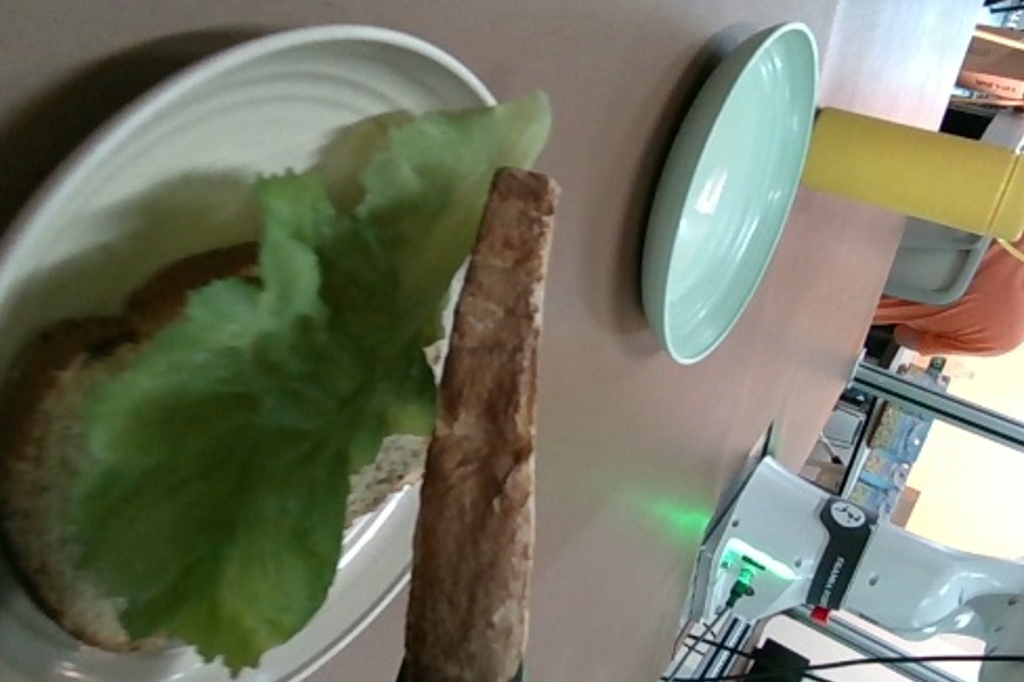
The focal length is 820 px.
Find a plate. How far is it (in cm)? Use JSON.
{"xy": [156, 189], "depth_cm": 18.1}
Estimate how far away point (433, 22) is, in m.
0.243
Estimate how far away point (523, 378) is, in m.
0.142
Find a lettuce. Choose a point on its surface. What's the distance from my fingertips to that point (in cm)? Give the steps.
Where the fingertips would meet: pixel (467, 675), depth ≈ 16.4 cm
Lettuce: pixel (225, 443), depth ≈ 18.2 cm
Forward = object depth - fingertip depth = 18.2 - 16.4 = 1.8 cm
Right of the fingertips ≈ -5.5 cm
Down from the fingertips ≈ -4.5 cm
Total distance = √(forward² + right² + down²) = √(1.8² + (-5.5)² + (-4.5)²) = 7.3 cm
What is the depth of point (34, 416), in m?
0.167
